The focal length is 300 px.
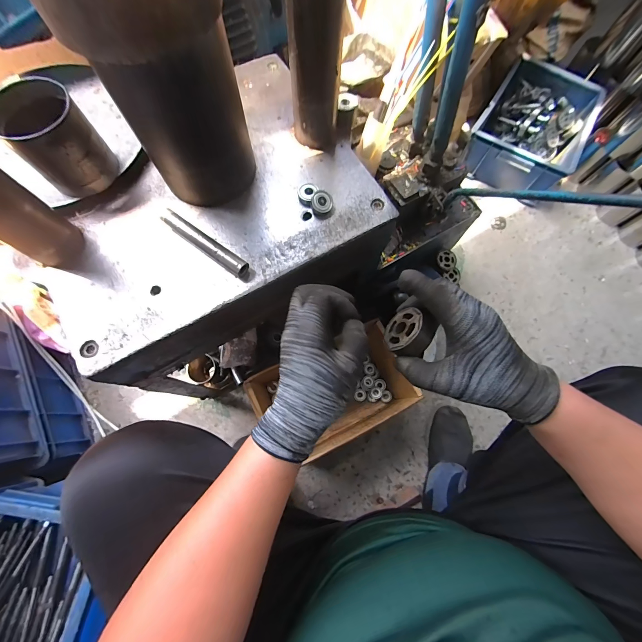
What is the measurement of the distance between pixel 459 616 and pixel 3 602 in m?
0.717

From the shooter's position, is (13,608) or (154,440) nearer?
(154,440)

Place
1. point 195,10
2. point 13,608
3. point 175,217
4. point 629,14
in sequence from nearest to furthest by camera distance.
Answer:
point 195,10, point 175,217, point 13,608, point 629,14

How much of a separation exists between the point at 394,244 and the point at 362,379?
1.093 feet

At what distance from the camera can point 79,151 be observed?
1.150 ft

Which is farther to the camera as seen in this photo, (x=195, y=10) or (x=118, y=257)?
(x=118, y=257)

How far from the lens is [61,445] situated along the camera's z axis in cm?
62.5

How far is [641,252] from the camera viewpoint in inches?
34.54

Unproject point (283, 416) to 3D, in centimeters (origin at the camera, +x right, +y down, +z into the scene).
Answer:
(-3.4, 8.7, 26.9)

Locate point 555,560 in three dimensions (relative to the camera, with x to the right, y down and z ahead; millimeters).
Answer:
(258, 264, 327)

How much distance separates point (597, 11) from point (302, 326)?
1.432m

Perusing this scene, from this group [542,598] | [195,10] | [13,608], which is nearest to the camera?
[195,10]

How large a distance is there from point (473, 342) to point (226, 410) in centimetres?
65.1

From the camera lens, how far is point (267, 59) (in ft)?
1.643

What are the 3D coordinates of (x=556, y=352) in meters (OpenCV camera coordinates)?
(0.631, 0.084, 0.796)

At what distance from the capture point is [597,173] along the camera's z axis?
893 mm

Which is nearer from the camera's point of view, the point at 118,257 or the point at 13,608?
the point at 118,257

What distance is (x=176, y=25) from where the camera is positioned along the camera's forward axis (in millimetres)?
231

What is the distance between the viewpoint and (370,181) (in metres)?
0.438

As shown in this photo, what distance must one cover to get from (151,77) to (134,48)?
0.077ft

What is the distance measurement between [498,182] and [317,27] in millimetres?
835

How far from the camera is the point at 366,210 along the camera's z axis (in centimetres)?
42.4

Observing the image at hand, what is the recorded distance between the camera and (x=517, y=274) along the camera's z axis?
0.876m
